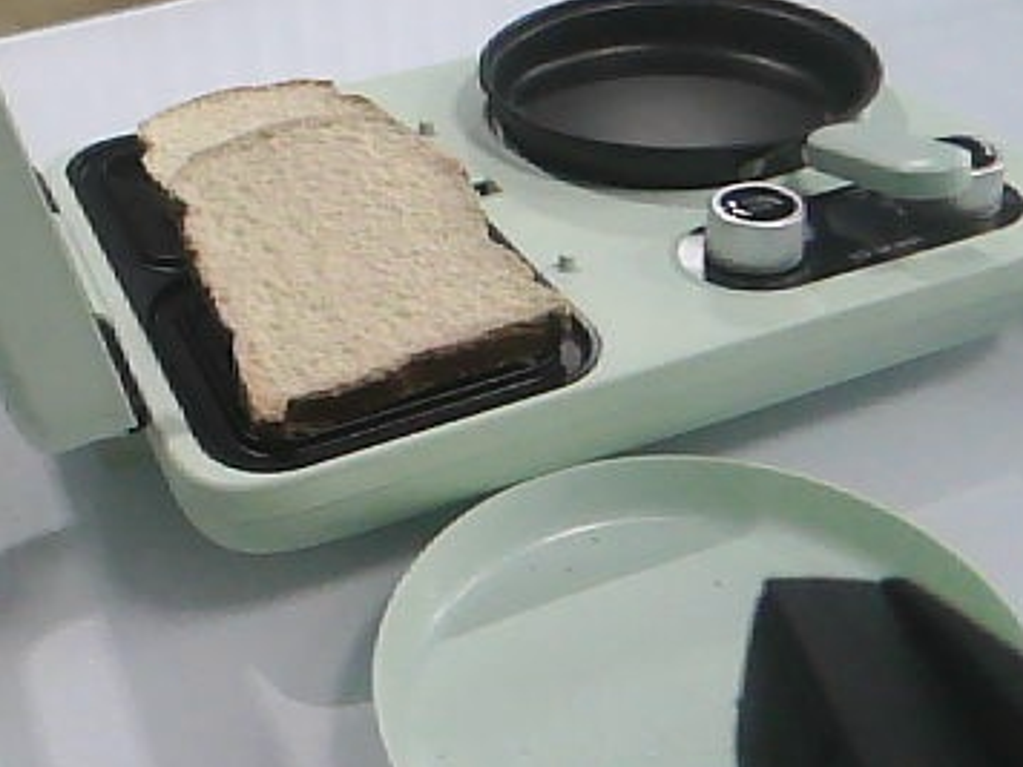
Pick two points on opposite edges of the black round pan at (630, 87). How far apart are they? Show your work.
True span ≈ 15.8 cm
Edges: (484, 89), (875, 89)
Span in pixels = 875 - 484 = 391 px
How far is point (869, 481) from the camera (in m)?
0.485
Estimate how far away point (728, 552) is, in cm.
45.2
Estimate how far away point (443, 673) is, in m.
0.416
